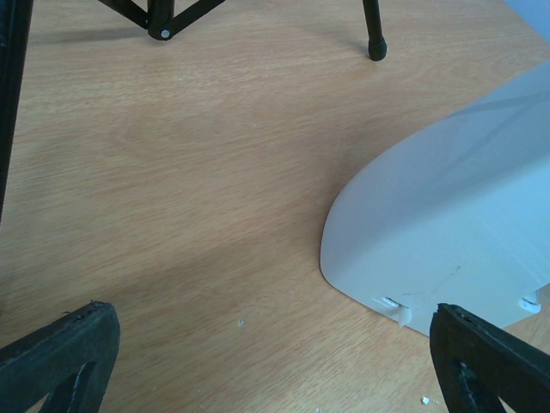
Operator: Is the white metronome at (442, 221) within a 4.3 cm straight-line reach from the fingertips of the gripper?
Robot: no
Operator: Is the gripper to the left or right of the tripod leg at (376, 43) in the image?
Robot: left
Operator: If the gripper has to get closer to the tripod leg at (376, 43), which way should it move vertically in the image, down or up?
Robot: up
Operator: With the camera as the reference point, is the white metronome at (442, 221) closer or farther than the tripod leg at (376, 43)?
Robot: closer
